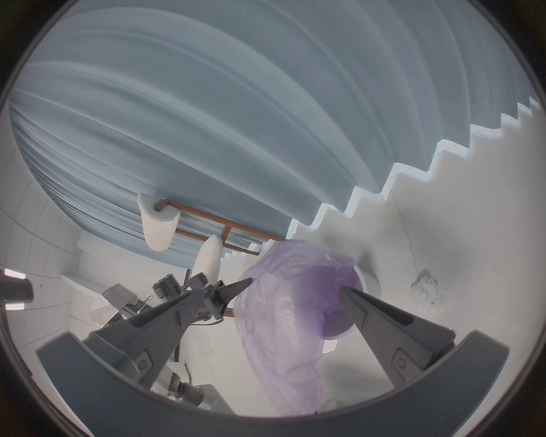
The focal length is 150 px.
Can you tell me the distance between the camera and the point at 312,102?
0.265 meters

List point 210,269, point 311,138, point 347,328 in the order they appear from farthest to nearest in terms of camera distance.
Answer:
1. point 210,269
2. point 311,138
3. point 347,328

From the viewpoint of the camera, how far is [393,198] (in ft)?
1.504

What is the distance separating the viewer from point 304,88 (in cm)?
24.2

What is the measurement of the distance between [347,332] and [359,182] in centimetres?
50.8

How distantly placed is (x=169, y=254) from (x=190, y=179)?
2097 mm

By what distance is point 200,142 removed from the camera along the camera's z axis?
42.2 cm

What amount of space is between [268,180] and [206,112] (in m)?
0.330

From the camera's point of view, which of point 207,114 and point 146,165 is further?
point 146,165

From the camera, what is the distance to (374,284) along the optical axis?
398 mm

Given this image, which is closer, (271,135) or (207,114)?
(207,114)

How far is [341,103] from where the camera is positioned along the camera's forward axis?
28.7cm

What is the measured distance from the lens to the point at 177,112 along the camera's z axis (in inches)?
14.05

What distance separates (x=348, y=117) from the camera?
309mm

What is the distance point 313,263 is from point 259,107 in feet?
1.338

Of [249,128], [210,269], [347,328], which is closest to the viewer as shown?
[347,328]

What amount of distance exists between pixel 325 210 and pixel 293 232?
9.14 inches

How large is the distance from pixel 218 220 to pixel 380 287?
0.668 m

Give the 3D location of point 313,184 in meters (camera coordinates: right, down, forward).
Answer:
(0.135, -0.118, 0.476)

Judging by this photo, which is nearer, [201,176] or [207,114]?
[207,114]

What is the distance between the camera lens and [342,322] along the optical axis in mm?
302

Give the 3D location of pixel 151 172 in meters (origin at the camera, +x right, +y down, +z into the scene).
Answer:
(-0.503, -0.195, 0.490)

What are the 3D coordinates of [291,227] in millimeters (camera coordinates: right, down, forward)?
(112, 44, 862)
